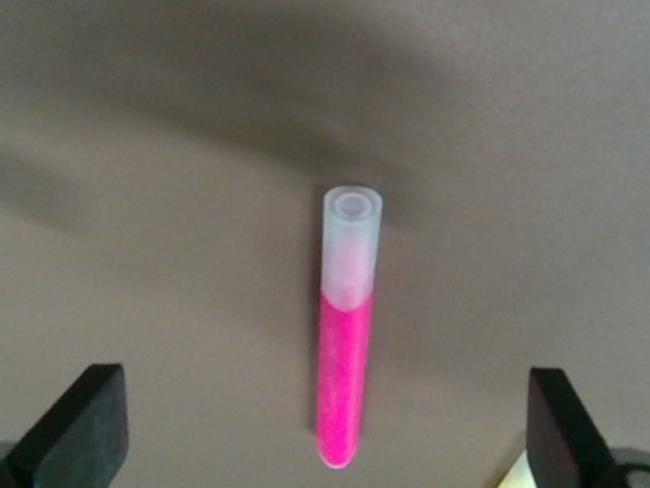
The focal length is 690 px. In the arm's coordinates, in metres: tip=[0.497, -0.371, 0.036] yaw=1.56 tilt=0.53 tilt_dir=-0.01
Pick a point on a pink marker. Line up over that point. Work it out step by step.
Pink marker: at (351, 219)
Spot straight below the gripper: (332, 294)
Error right in the picture: about 0.007 m
Error up in the picture: about 0.027 m
Picture right, in the arm's axes = (cos(yaw), sin(yaw)) = (cos(1.56), sin(1.56)) = (0.011, 1.000)
Picture up, in the arm's axes = (-sin(yaw), cos(yaw)) = (-1.000, 0.011)
Move = error right * picture right + error up * picture up = 0.007 * (0.011, 1.000) + 0.027 * (-1.000, 0.011) = (-0.027, 0.007) m
New position = tip + move = (0.497, -0.371) + (-0.027, 0.007) = (0.470, -0.364) m
Length of the move = sqrt((-0.027)^2 + 0.007^2) = 0.028 m
Lined up before moving (within 0.02 m)? 0.028 >= 0.02, so no
